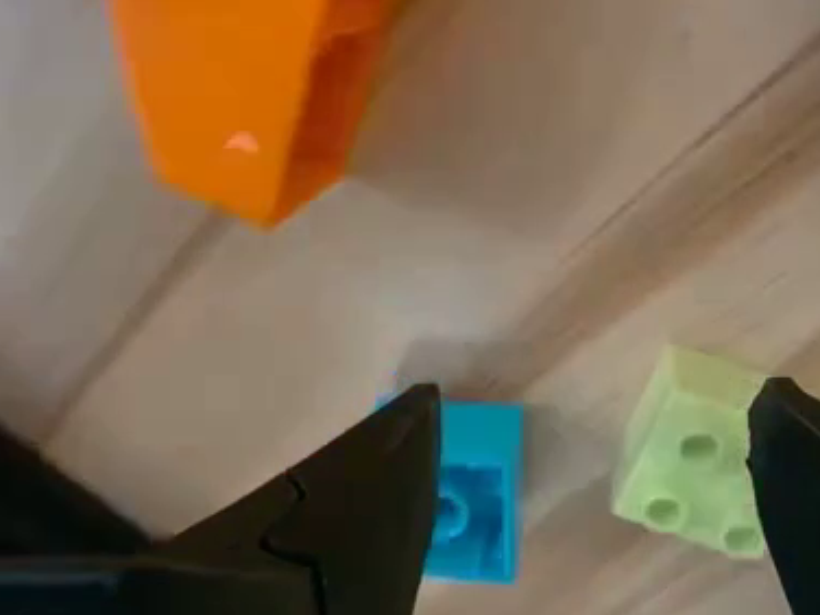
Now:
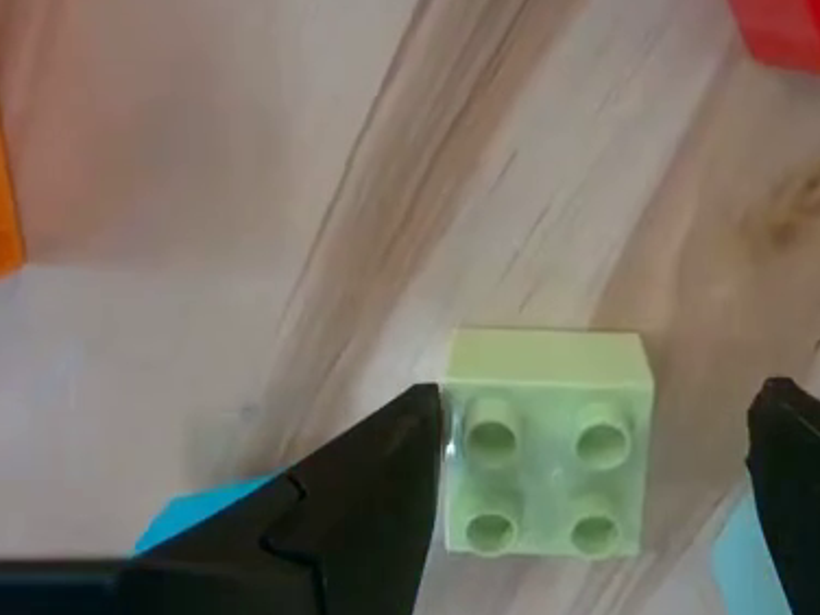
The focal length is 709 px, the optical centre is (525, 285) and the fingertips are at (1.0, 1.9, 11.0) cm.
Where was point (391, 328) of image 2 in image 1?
[623, 323]
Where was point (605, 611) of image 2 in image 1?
[678, 588]
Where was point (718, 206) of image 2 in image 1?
out of view
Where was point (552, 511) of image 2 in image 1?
[716, 511]
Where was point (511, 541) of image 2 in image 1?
[676, 524]
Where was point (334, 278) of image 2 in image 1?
[591, 270]
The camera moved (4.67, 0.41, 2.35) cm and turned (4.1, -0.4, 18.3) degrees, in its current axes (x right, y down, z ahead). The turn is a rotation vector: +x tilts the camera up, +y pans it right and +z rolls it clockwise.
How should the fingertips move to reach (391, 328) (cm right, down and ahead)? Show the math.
Same point in image 1: (623, 323)
Lens distortion: small
With the camera's turn undone = (623, 323) rotated by (-4.1, 0.4, -18.3) degrees = (644, 340)
Parallax in x = 644 - 391 = 253 px
Pixels from centre = 644 - 525 = 119 px
Depth = (focal length * move right - pixels from centre * move ahead) / parallax = (709 * 4.67 - 119 * 2.35) / 253 = (3311.03 - 279.65) / 253 = 3031.38 / 253 = 12.0 cm
Right of the camera = (x - centre x) * depth / focal length = (391 - 525) * 12.0 / 709 = -2.3 cm
Down from the camera = (y - centre y) * depth / focal length = (328 - 285) * 12.0 / 709 = 0.7 cm
From the fingertips = (right, down, depth) - fingertips = (-2.3, 0.7, 12.0) - (1.0, 1.9, 11.0) = (-3.3, -1.2, 1.0) cm
Between the fingers? maybe
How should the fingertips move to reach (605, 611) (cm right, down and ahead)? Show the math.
Same point in image 1: (678, 588)
Lens distortion: small
With the camera's turn undone = (678, 588) rotated by (-4.1, 0.4, -18.3) degrees = (787, 582)
Parallax in x = 787 - 605 = 182 px
Pixels from centre = 787 - 525 = 262 px
Depth = (focal length * move right - pixels from centre * move ahead) / parallax = (709 * 4.67 - 262 * 2.35) / 182 = (3311.03 - 615.7) / 182 = 2695.33 / 182 = 14.8 cm
Right of the camera = (x - centre x) * depth / focal length = (605 - 525) * 14.8 / 709 = 1.7 cm
Down from the camera = (y - centre y) * depth / focal length = (611 - 285) * 14.8 / 709 = 6.8 cm
From the fingertips = (right, down, depth) - fingertips = (1.7, 6.8, 14.8) - (1.0, 1.9, 11.0) = (0.7, 4.9, 3.8) cm
Between the fingers? no
